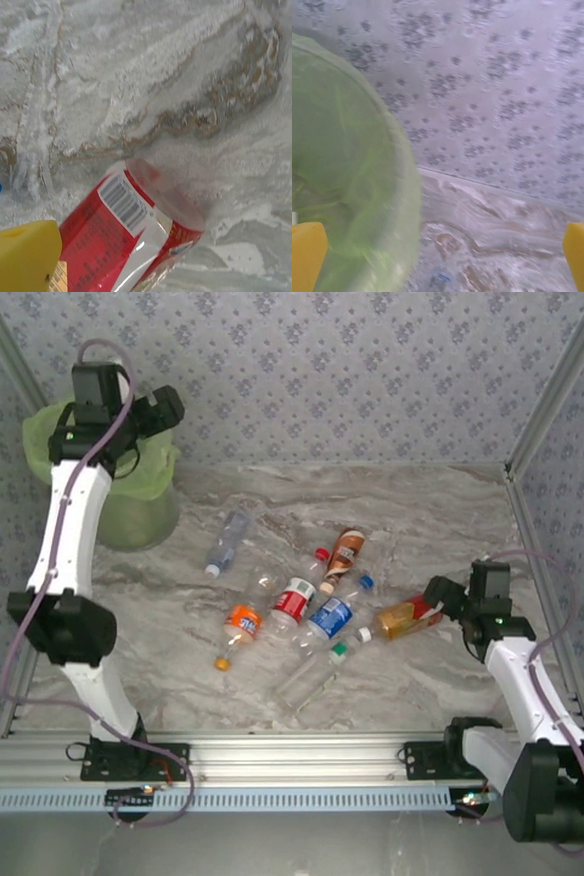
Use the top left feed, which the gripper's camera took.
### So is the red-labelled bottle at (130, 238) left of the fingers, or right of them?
For the red-labelled bottle at (130, 238), it's left.

